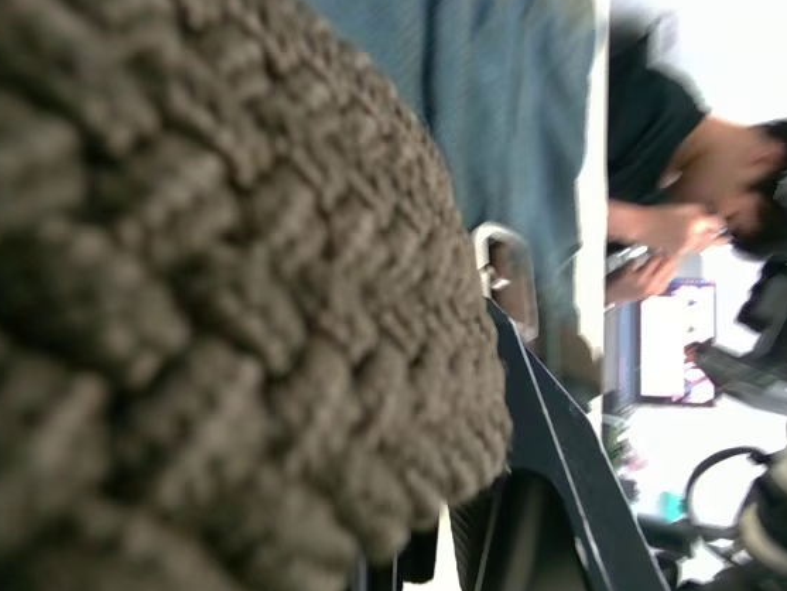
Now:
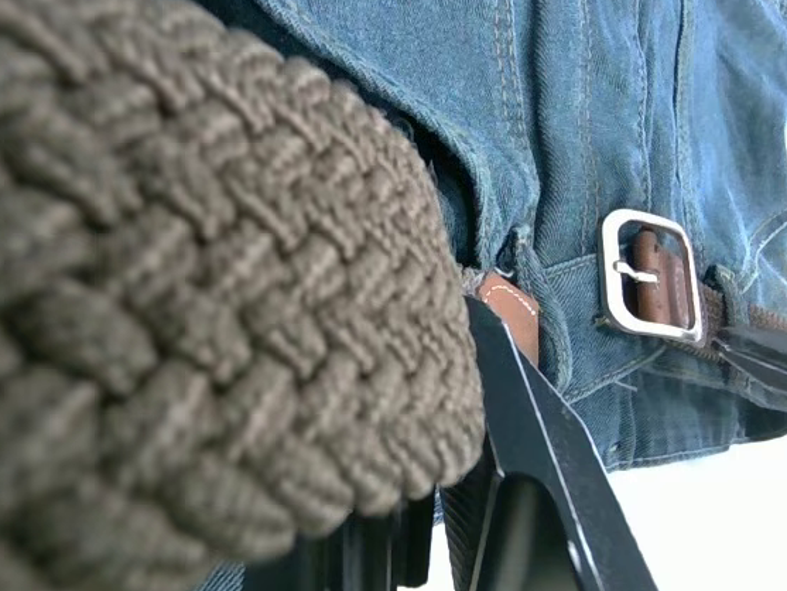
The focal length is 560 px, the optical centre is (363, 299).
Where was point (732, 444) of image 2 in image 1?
hidden
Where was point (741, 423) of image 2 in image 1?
hidden
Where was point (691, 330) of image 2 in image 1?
[530, 329]
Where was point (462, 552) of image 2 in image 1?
on the gripper
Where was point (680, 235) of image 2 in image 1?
[525, 250]
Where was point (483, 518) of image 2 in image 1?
on the gripper
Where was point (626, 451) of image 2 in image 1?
hidden
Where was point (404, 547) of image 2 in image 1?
on the gripper
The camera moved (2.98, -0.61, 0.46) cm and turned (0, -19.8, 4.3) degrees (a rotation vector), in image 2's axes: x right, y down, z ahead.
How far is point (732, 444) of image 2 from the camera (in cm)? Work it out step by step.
Same point in image 1: hidden, so can't triangulate
Estimated depth ~ 21.2 cm
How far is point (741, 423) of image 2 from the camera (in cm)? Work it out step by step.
Same point in image 1: hidden, so can't triangulate
Estimated depth ~ 21.8 cm
